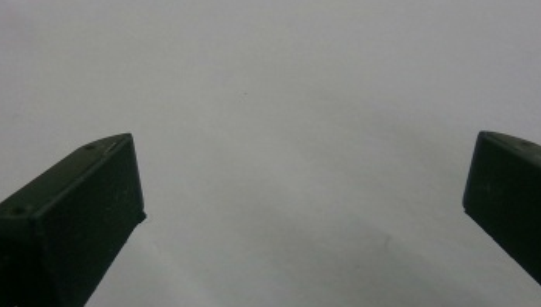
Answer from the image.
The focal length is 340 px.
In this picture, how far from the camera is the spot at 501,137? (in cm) Around 8.2 cm
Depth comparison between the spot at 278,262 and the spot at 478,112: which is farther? The spot at 478,112
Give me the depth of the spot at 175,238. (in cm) Around 14.0 cm
